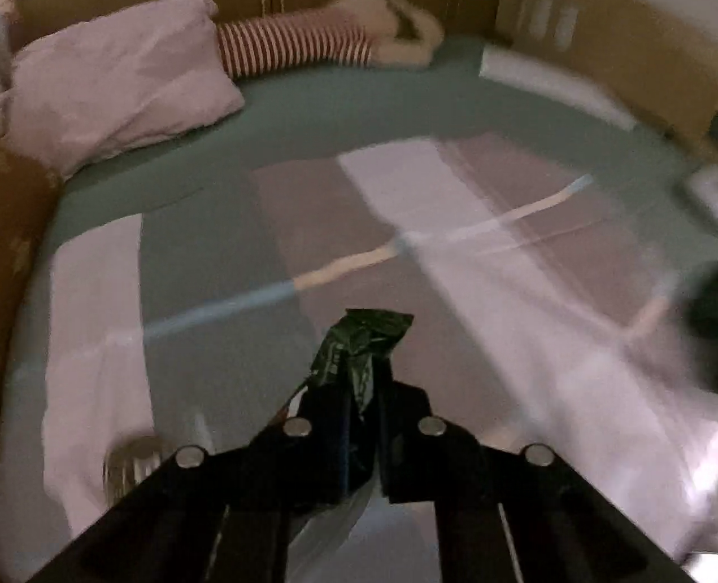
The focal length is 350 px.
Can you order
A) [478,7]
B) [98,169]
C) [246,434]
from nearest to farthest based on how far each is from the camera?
1. [246,434]
2. [98,169]
3. [478,7]

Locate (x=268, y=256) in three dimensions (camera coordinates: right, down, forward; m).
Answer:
(-0.089, -0.034, 0.334)

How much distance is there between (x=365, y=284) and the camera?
1.044 ft

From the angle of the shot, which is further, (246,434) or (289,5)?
(289,5)

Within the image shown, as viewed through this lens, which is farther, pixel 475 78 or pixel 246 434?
pixel 475 78

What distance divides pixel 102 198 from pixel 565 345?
1.985 ft

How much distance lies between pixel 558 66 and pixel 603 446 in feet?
4.672

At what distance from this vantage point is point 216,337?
27.7 cm

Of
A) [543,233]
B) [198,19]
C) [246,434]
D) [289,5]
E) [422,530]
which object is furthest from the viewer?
[289,5]

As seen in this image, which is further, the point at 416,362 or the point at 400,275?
the point at 400,275

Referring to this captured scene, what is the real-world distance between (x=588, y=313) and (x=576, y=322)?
2.4cm

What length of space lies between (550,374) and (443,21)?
145.8cm

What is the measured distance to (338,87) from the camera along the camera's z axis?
0.632m

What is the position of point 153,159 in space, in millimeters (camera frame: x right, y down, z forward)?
(-328, -206, 453)

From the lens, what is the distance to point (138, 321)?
0.279 metres

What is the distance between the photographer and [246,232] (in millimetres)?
355

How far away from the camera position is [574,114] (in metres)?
0.673

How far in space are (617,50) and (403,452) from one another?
1489 mm

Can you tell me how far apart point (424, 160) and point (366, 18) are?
1.973 feet

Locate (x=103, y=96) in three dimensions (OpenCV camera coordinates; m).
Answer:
(-0.452, -0.335, 0.413)

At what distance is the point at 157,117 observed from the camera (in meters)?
0.461

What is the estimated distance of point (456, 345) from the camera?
0.283 meters

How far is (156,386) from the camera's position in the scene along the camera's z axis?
0.244 meters
